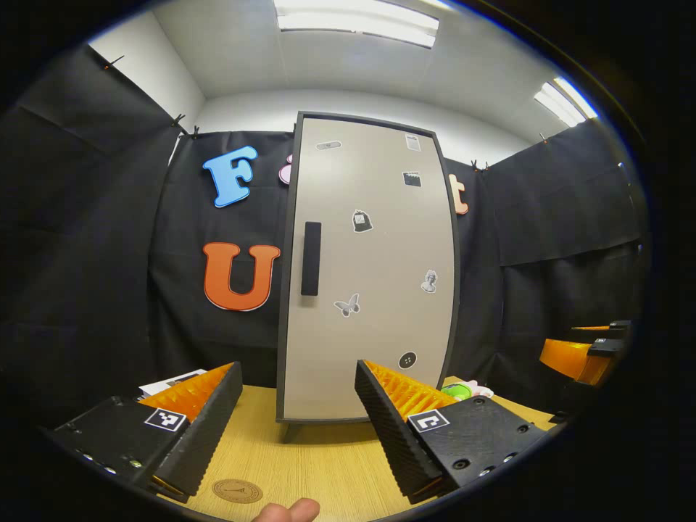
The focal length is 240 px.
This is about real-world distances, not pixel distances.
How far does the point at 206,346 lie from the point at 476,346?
131.2cm

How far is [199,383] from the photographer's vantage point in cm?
9.3

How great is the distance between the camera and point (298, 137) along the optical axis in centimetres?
46.1

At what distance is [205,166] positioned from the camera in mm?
869

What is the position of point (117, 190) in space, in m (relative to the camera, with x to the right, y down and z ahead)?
(-0.848, -0.317, 0.505)

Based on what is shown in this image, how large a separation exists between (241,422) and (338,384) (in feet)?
1.168

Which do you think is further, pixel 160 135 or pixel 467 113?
pixel 467 113

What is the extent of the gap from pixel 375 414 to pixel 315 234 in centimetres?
36.3

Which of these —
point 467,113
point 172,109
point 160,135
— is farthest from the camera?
point 467,113

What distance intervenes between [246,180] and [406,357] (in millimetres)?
992

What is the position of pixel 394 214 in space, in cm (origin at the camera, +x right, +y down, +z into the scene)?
(9.8, -10.9, 47.0)

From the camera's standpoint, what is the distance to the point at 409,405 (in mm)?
92

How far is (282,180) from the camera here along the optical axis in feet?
3.189

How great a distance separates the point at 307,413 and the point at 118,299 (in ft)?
2.545

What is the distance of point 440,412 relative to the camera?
0.074 metres

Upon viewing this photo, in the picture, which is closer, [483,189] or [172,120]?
[172,120]

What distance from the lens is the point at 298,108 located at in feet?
4.350

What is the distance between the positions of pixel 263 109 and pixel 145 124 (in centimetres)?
95.3

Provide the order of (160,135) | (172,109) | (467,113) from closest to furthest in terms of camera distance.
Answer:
(160,135)
(172,109)
(467,113)

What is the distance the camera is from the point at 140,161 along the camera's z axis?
1.929ft

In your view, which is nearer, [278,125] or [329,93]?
[278,125]

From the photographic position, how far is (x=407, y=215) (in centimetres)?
47.5

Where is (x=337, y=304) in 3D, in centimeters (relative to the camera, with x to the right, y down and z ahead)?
(-1.8, 9.1, 42.2)
